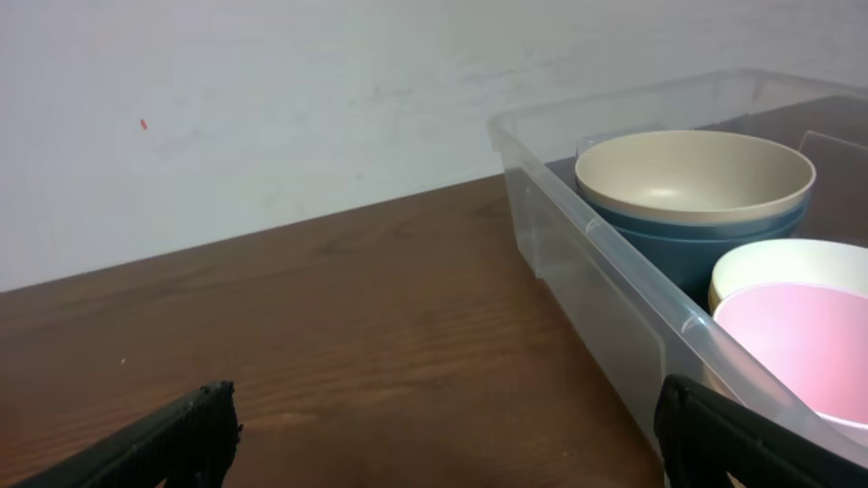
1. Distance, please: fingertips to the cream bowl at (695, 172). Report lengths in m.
0.405 metres
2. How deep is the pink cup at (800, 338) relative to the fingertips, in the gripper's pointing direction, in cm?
9.2 centimetres
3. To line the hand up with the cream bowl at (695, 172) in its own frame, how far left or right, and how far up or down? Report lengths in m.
right: 0.238 metres, then down: 0.047 metres
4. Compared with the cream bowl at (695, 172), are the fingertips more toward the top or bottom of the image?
bottom
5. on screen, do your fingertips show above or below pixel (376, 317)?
below
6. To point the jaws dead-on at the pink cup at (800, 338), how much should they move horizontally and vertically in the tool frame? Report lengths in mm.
right: 168 millimetres, then down: 55 millimetres
